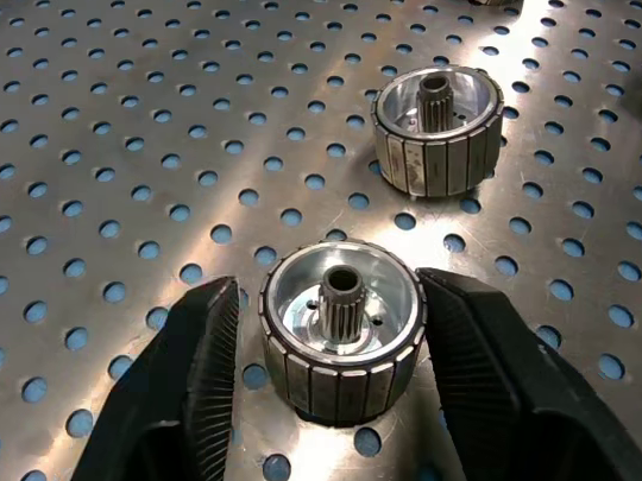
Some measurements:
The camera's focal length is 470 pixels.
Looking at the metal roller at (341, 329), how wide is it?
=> Just about 3.4 centimetres.
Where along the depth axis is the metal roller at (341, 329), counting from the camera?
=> About 9.8 centimetres.
